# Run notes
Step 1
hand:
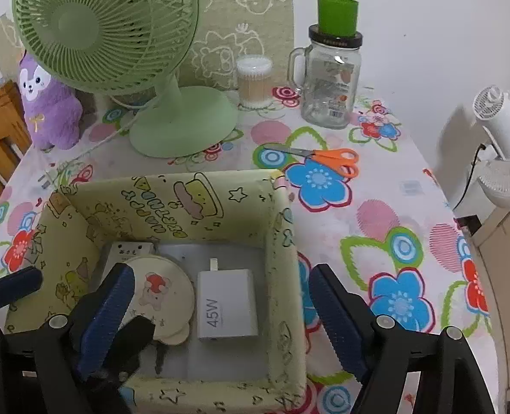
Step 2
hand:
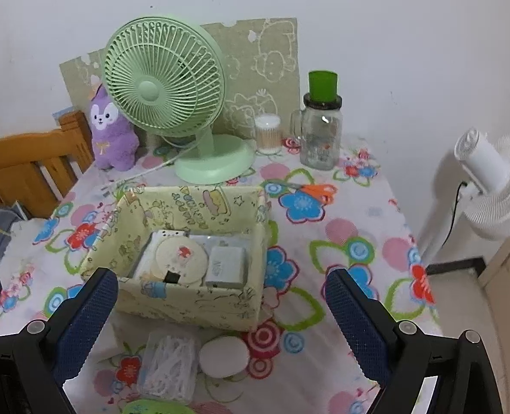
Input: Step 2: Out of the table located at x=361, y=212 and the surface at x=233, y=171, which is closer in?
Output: the table located at x=361, y=212
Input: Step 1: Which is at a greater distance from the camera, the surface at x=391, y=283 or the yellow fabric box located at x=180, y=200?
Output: the surface at x=391, y=283
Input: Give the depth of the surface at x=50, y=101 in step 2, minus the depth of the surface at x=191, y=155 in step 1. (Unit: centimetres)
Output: 20.3 cm
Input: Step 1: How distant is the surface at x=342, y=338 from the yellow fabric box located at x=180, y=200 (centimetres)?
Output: approximately 15.8 cm
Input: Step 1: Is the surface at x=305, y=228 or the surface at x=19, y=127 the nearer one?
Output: the surface at x=305, y=228
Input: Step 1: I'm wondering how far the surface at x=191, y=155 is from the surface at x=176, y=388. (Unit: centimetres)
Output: approximately 29.4 cm
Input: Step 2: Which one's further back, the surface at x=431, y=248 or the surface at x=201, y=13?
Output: the surface at x=431, y=248
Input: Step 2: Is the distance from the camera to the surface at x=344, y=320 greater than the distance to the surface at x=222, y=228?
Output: no
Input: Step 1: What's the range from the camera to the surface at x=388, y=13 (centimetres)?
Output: approximately 34.5 cm
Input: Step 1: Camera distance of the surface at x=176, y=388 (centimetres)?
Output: approximately 11.4 cm
